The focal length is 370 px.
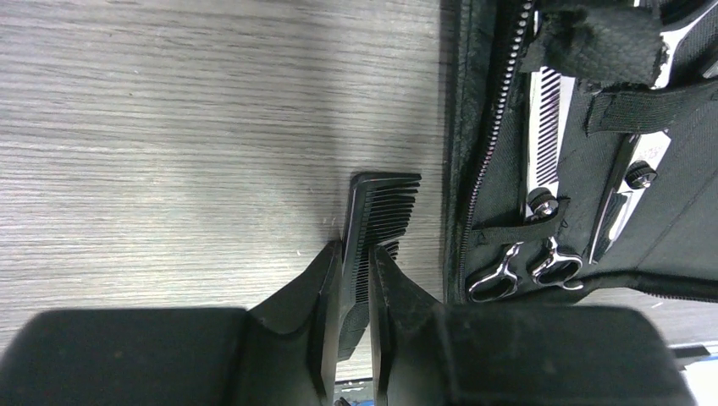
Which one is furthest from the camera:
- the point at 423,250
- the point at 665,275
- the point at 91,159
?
the point at 665,275

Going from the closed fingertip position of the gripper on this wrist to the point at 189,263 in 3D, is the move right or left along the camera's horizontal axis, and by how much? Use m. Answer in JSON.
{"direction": "left", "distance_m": 0.063}

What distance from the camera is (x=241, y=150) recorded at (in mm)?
106

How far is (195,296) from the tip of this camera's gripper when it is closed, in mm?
73

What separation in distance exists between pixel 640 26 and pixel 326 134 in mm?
76

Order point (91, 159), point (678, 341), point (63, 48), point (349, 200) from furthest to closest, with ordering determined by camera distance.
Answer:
point (678, 341) > point (349, 200) > point (91, 159) > point (63, 48)

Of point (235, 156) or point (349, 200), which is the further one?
point (349, 200)

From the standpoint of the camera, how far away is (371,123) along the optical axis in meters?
0.106

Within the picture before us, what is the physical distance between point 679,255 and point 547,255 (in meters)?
0.085

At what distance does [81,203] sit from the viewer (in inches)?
4.33

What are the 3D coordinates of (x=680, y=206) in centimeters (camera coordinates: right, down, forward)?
(14.3, 0.1, 16.1)

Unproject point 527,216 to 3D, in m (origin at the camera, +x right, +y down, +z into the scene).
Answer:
(0.062, 0.005, 0.134)

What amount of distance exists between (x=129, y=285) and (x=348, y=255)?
0.290 ft

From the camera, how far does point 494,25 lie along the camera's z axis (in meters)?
0.081

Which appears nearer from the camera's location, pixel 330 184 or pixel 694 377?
pixel 330 184

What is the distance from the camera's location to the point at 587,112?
4.29 inches

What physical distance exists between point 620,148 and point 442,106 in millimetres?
68

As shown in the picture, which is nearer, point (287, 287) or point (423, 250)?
point (287, 287)

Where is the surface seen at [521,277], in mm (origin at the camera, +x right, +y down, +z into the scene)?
(79, 36, 177)

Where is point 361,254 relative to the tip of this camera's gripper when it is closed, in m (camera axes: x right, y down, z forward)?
(0.004, 0.002, 0.000)

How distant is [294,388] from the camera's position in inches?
2.29

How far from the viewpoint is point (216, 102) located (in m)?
0.093

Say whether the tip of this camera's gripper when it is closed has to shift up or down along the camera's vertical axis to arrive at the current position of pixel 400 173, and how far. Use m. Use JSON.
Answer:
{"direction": "up", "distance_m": 0.028}

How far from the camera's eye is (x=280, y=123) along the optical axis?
0.330 feet

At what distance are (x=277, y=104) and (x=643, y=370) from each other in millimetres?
90

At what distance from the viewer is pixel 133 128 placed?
0.094 m

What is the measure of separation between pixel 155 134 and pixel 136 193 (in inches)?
0.98
